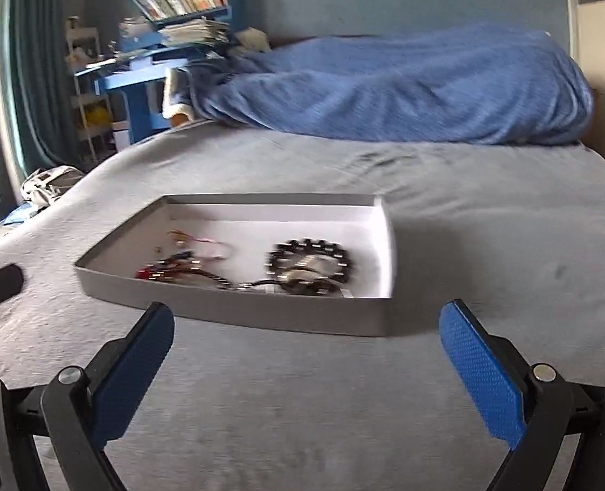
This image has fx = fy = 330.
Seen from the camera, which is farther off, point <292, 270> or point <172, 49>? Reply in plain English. The more distant is point <172, 49>.
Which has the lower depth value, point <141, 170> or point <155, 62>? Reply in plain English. Point <141, 170> is nearer the lens.
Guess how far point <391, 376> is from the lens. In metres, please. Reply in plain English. About 0.203 metres from the camera.
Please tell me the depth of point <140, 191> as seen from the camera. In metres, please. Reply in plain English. The depth is 0.550 metres.
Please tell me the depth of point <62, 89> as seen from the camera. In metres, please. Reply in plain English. About 1.485 metres.
